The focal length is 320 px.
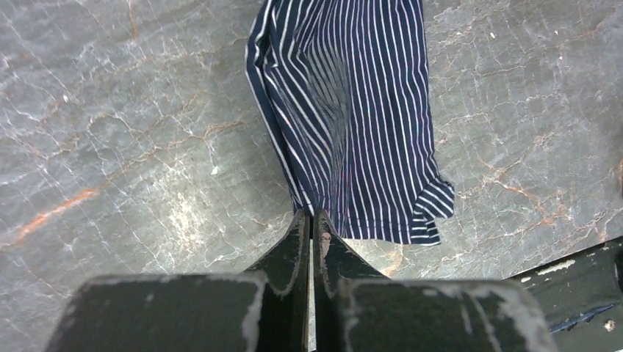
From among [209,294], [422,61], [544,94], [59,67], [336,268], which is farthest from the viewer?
[544,94]

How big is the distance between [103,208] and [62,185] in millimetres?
29

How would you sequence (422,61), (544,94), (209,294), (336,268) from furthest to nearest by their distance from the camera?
(544,94), (422,61), (336,268), (209,294)

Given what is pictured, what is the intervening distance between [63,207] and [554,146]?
414mm

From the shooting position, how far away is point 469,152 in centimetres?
28.3

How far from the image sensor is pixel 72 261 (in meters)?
0.214

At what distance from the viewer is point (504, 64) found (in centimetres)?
28.7

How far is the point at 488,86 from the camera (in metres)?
0.284

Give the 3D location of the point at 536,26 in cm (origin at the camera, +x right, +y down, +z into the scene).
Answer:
(20.6, -14.1, 29.4)

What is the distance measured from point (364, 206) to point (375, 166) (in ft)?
0.100

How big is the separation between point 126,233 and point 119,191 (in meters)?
0.030

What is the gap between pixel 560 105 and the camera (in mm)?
304

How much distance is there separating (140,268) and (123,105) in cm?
11.4

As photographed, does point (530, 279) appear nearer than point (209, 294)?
No

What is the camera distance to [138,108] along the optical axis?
0.219 m

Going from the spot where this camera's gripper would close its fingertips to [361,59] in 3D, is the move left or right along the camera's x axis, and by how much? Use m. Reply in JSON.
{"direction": "right", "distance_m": 0.033}

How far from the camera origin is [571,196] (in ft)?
1.023

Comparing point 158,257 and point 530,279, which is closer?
point 158,257

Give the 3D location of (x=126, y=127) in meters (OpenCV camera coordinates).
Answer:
(-0.131, -0.034, 0.218)

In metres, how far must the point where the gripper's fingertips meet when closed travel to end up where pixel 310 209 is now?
0.007

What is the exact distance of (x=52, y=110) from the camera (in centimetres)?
20.7

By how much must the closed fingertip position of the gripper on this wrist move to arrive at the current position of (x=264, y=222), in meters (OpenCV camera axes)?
(-0.038, 0.016, 0.094)

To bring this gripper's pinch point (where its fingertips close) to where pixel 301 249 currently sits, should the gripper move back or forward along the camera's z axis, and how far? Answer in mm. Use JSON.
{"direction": "back", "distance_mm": 54}

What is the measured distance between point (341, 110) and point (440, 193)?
0.377ft

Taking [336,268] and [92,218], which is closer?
[336,268]

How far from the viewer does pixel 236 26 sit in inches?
9.13

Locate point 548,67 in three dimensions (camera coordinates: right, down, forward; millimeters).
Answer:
(220, -105, 298)
